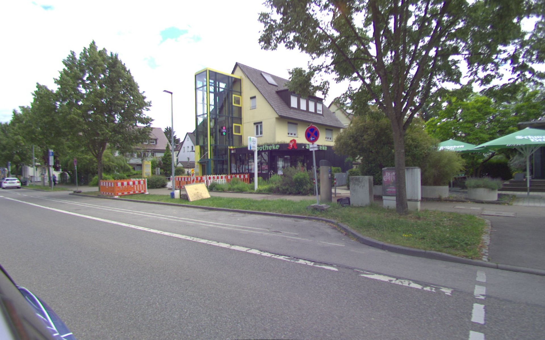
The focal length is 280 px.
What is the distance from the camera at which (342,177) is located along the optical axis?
919 inches

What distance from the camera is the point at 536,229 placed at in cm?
642

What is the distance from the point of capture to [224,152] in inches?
1070

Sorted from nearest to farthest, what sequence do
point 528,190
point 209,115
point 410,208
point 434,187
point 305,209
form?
point 410,208, point 305,209, point 434,187, point 528,190, point 209,115

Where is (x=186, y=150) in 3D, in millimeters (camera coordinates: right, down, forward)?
(-20378, -4576, 70651)

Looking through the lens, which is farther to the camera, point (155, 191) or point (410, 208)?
point (155, 191)

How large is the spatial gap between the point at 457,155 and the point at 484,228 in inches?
235

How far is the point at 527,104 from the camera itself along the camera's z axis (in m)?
19.4

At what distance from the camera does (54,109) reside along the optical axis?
2013cm

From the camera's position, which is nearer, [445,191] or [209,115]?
[445,191]

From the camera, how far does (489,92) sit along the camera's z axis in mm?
8452

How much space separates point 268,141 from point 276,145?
3.41 m

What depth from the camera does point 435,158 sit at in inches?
466

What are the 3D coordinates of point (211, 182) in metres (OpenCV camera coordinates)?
(-4.14, 0.92, 20.74)

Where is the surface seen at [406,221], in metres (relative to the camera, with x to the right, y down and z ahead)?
(3.57, 1.31, 7.33)

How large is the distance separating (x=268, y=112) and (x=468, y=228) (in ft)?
68.3

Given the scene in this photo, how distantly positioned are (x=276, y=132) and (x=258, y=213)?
622 inches

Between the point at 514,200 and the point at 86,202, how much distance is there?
2121cm

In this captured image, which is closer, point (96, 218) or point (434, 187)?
point (96, 218)

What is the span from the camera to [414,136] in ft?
40.1

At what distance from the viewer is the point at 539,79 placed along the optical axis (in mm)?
7995

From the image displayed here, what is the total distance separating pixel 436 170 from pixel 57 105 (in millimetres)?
24797

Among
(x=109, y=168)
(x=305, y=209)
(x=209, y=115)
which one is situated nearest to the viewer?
(x=305, y=209)
